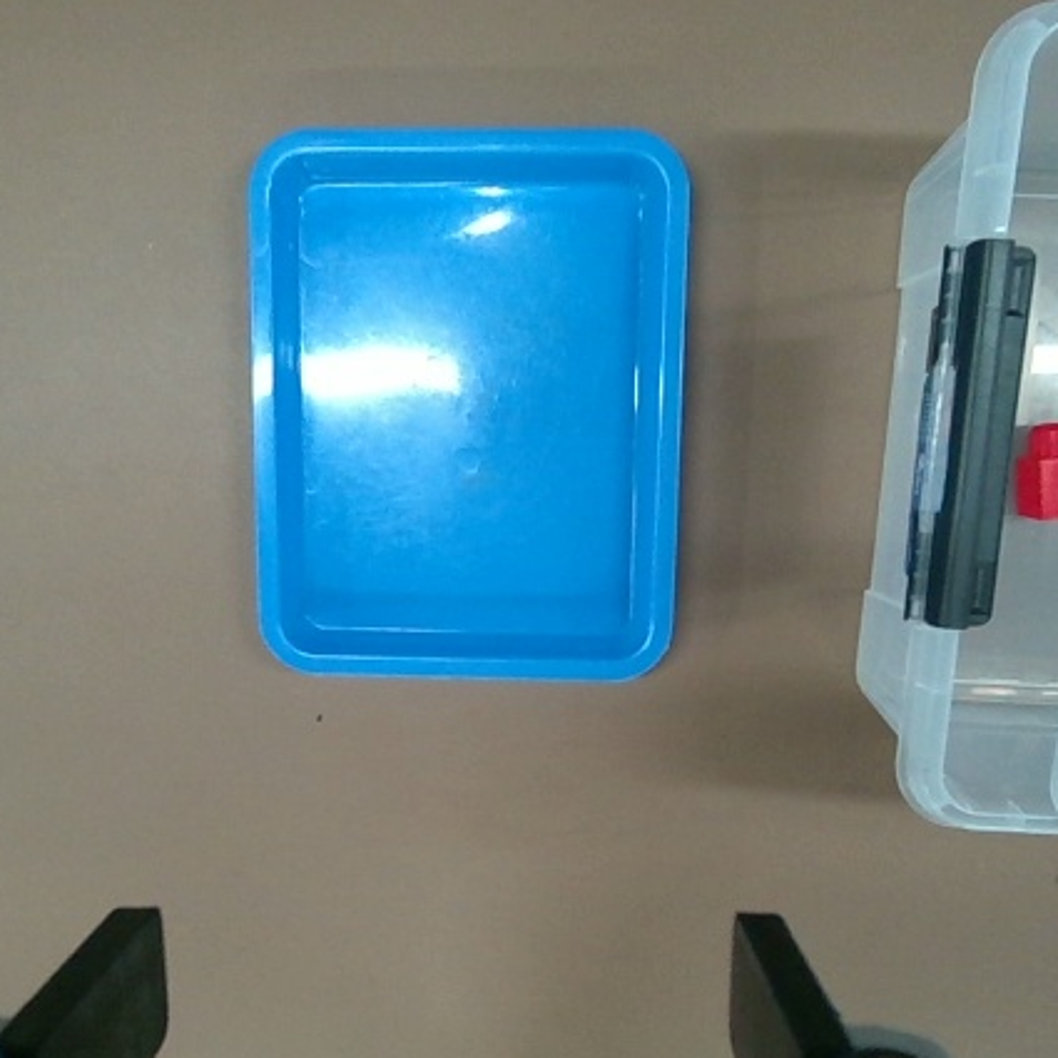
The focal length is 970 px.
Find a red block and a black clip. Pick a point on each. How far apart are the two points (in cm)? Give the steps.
Red block: at (1051, 471), depth: about 57.2 cm
Black clip: at (969, 434), depth: about 44.5 cm
Difference in the image plane: about 11.0 cm
Depth difference = 57.2 - 44.5 = 12.7 cm
Distance = sqrt(difference in the image plane^2 + depth difference^2) = sqrt(11.0^2 + 12.7^2) = 16.8 cm
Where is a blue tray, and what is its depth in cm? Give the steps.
Location: (272, 394)
Edges: (470, 130), (470, 675)
Size in pixels = 675 - 130 = 545 px
Actual size: about 32.8 cm
Depth = focal length * actual size / size in pixels = 970 * 32.8 / 545 = 58.4 cm
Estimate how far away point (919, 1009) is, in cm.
67.3
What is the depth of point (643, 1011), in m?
0.680
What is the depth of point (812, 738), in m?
0.644
